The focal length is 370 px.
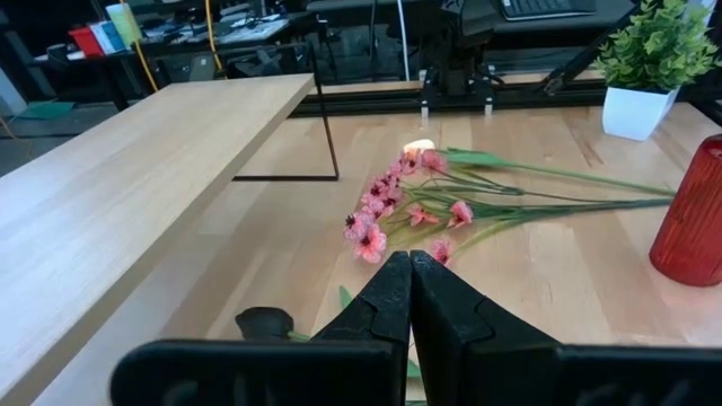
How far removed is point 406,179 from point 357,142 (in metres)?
0.14

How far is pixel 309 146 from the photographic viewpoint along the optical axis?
1.960 feet

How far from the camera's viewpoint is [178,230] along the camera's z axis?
21.2 cm

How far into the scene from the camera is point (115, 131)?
0.34 m

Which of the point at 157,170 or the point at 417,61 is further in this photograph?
the point at 417,61

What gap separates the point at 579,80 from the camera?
0.61m

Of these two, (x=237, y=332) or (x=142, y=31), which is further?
(x=142, y=31)

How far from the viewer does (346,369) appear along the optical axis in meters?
0.04

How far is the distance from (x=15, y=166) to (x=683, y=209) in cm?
350.8

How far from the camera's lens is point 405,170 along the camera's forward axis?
0.45 metres

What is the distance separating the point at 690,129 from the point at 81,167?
27.88 inches

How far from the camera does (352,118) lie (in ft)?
2.19

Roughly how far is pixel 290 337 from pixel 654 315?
29.0 centimetres

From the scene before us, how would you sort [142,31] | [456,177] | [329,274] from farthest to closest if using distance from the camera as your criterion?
[142,31] > [456,177] > [329,274]

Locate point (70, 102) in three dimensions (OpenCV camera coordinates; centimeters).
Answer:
(-289.2, -103.5, 355.8)

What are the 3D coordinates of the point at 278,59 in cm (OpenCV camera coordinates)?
(-60.9, -104.5, 257.3)

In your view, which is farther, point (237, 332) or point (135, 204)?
point (237, 332)

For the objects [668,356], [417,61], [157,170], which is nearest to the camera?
[668,356]

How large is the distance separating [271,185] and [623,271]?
0.42m

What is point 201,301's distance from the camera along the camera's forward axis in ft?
1.16

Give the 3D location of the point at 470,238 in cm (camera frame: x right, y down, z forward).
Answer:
(10.9, 3.2, 37.4)

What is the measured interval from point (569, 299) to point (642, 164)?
256 mm

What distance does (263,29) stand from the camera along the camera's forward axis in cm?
180.2
